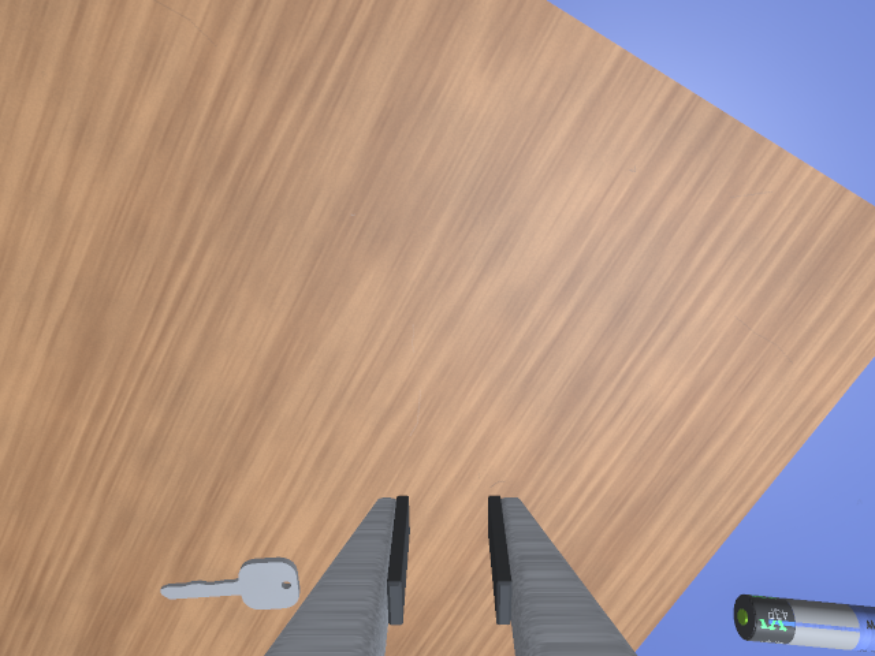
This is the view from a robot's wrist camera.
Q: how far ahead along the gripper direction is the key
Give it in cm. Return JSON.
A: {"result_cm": 10.7}
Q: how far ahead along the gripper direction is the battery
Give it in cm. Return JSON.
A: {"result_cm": 10.6}
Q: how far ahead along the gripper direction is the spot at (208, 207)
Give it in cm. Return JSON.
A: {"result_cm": 11.0}
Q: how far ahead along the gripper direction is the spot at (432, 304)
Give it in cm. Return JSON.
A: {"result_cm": 11.4}
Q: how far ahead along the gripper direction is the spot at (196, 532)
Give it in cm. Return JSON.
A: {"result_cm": 11.0}
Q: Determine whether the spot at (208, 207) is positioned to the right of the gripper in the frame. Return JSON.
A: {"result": false}
